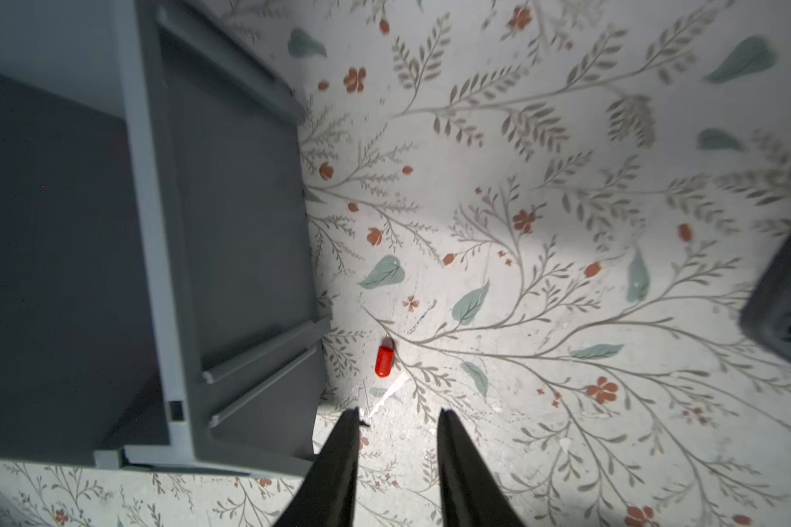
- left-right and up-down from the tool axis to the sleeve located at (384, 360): left by 1.3 cm; down by 5.7 cm
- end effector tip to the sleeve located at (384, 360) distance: 10.4 cm
